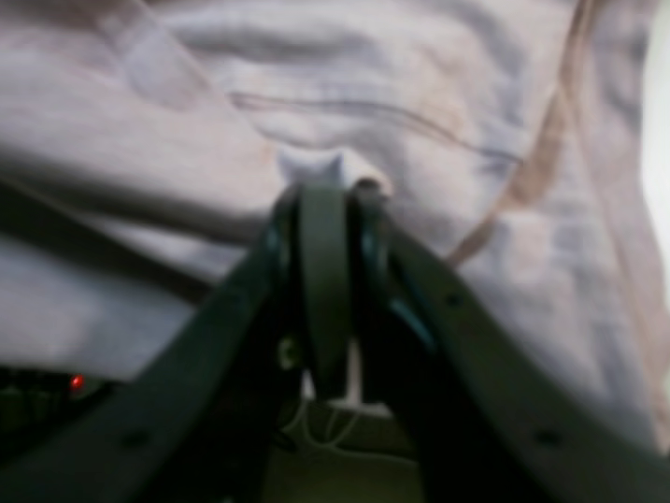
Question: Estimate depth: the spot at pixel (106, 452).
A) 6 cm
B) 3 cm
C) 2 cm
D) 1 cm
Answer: A) 6 cm

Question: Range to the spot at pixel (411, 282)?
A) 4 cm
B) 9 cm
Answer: B) 9 cm

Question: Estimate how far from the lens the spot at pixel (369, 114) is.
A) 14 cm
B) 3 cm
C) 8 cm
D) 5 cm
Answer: A) 14 cm

